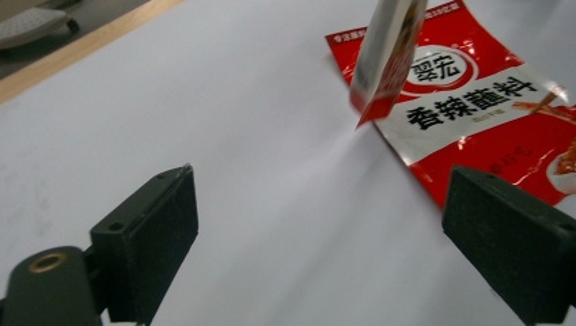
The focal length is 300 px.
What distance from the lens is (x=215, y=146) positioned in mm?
252

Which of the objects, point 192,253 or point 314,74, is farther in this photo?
point 314,74

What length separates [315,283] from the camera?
18.3cm

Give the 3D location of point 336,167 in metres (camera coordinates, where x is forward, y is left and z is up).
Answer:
(0.228, -0.037, -0.004)

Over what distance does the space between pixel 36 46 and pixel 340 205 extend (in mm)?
1917

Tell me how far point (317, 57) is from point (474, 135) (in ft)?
0.54

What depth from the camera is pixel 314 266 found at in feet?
0.62

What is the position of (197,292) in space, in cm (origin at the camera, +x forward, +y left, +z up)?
(18.7, 5.8, -8.2)

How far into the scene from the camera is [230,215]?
21.5 centimetres

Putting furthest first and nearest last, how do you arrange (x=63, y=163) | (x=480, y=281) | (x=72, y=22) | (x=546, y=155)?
(x=72, y=22) > (x=63, y=163) > (x=546, y=155) > (x=480, y=281)

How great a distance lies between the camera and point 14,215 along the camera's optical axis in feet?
0.76

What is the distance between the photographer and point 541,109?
0.22 meters

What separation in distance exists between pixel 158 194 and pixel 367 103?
172 mm

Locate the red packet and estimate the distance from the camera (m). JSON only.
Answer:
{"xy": [489, 116], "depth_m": 0.227}

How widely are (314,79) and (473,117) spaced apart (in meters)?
0.14

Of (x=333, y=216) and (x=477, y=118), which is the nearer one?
(x=333, y=216)

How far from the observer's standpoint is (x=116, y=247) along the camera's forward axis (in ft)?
0.20

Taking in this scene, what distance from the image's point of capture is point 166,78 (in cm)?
30.8
